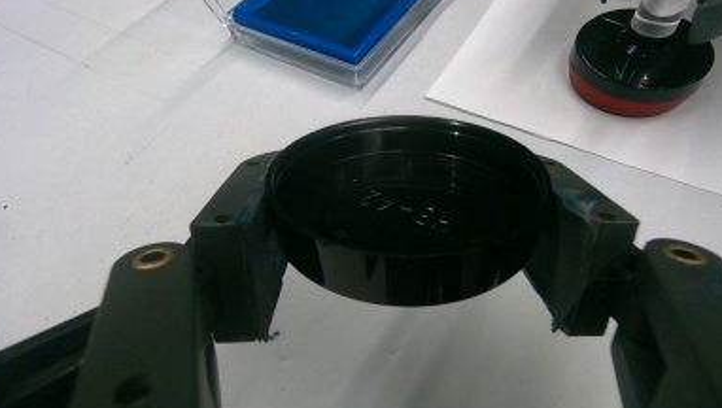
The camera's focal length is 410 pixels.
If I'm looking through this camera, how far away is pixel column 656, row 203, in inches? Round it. 6 in.
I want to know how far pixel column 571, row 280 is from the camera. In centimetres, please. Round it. 7 cm.
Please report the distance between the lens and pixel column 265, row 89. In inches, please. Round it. 8 in.
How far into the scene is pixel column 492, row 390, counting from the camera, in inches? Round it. 5 in.
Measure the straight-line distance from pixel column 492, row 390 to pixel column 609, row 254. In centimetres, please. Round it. 8 cm.
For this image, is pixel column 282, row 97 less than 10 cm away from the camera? No.
